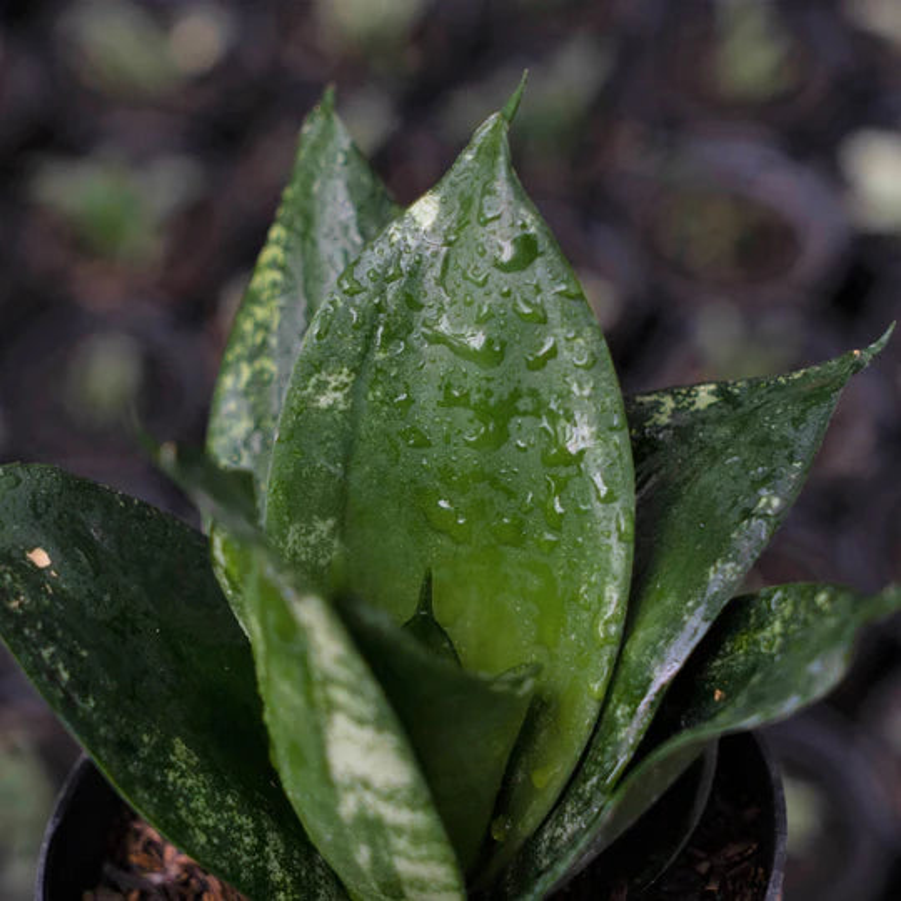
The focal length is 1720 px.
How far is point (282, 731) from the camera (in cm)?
21.0
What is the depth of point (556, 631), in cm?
23.2
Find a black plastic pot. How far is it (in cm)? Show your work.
Pixel: (102, 815)
Edge pixels: (42, 848), (783, 808)
Size in pixels = √((783 − 42)² + (848 − 808)²) = 742 px
Physical size ≈ 11.5 cm
Distance from the camera = focal length × physical size ÷ size in pixels = 1720 × 11.5 ÷ 742 = 26.7 cm
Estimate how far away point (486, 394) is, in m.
0.230
